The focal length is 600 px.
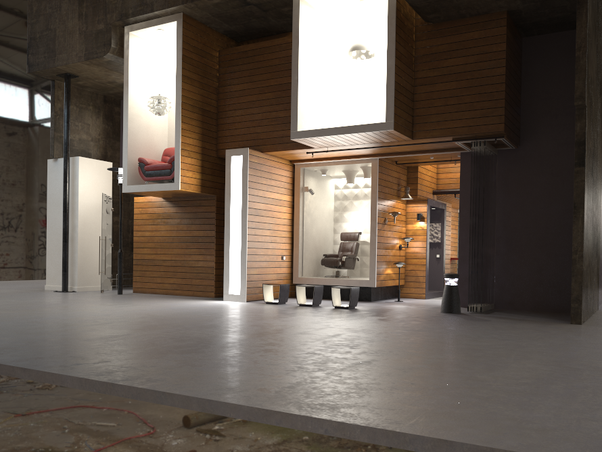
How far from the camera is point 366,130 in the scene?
33.8ft

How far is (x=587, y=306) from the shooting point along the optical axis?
9496mm

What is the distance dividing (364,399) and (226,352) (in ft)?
6.96

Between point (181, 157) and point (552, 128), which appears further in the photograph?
point (181, 157)

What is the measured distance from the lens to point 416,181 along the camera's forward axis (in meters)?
13.9

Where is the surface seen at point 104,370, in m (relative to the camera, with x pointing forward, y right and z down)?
(4.71, -1.56, 1.15)

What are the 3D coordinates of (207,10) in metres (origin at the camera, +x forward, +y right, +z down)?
(12.13, -1.84, -4.23)

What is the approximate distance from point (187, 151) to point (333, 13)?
392 centimetres

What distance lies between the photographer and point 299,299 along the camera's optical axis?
11328 mm

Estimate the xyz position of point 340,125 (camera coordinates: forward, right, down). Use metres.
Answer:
(12.50, 0.82, -2.06)

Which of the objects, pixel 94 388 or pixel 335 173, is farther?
pixel 335 173

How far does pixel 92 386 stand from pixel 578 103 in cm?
770

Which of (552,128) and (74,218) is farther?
(74,218)

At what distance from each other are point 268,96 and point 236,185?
6.47 feet

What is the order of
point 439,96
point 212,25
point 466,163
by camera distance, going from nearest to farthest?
point 439,96
point 466,163
point 212,25

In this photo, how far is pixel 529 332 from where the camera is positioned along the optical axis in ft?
25.2

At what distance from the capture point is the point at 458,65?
10539 mm

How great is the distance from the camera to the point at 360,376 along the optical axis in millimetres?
4630

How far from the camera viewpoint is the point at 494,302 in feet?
37.1

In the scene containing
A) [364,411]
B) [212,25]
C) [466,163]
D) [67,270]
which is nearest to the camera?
[364,411]

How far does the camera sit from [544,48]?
36.6 ft

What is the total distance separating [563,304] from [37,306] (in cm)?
923

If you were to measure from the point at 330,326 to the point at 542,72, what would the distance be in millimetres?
6603
